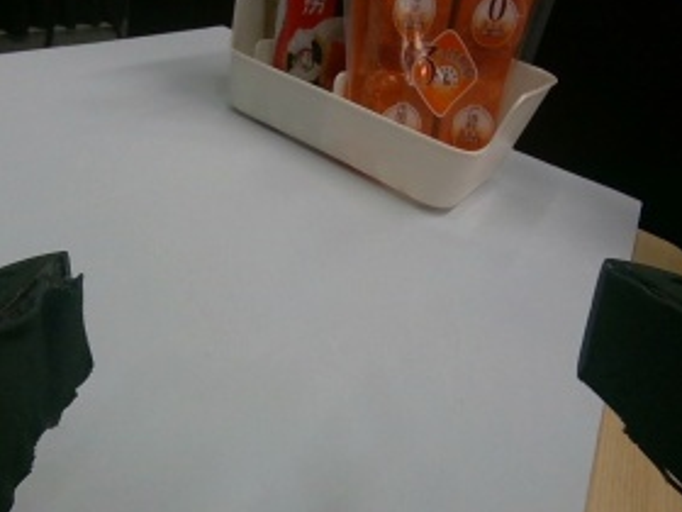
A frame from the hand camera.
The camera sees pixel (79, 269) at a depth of 9.5 inches.
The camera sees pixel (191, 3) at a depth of 51.1 inches.
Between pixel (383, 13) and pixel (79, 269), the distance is 10.2 inches.
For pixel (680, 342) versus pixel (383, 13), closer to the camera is pixel (680, 342).
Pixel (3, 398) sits 2.5 inches from the camera.
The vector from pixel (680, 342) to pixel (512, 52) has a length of 13.8 inches.
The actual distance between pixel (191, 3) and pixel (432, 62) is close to 45.0 inches.
